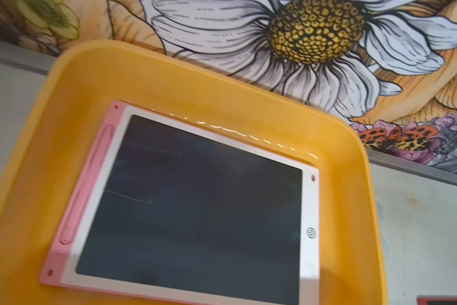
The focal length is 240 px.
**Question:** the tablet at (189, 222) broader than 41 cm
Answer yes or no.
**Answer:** No.

